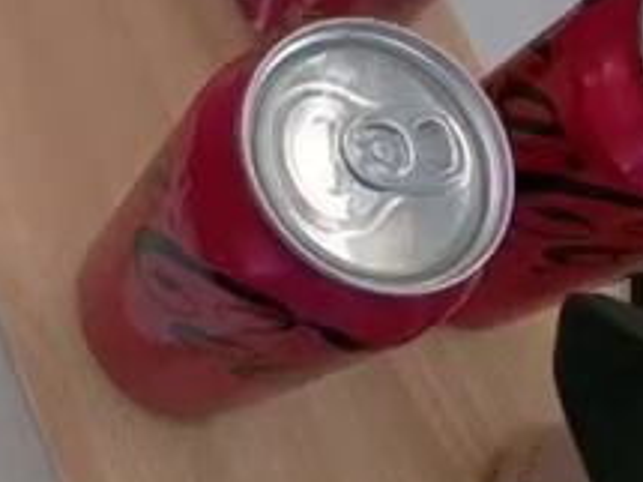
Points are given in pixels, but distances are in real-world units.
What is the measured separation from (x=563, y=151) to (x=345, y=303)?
0.089 metres

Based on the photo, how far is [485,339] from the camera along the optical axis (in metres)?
0.334

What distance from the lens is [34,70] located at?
29.4 centimetres

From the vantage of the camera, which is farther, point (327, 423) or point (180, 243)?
point (327, 423)

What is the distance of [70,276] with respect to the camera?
27.9 centimetres

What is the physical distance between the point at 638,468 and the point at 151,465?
0.192m

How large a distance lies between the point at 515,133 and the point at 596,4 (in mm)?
34

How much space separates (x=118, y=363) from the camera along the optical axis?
0.255m

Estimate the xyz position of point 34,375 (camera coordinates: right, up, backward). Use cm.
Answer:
(-8.1, -3.8, -26.5)

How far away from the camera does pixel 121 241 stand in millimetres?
223

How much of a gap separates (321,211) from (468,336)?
0.169 m

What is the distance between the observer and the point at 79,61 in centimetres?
30.2

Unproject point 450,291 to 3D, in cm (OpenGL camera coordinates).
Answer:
(2.1, -0.9, -18.0)

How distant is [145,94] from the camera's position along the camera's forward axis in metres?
0.309

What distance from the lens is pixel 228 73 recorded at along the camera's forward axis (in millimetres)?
178

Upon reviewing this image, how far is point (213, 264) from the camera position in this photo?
0.175 meters

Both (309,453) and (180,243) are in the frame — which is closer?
(180,243)

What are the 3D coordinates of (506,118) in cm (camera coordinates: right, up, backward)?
(4.4, 3.0, -25.0)

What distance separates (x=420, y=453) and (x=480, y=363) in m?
0.038

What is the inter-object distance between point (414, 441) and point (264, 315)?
0.478ft
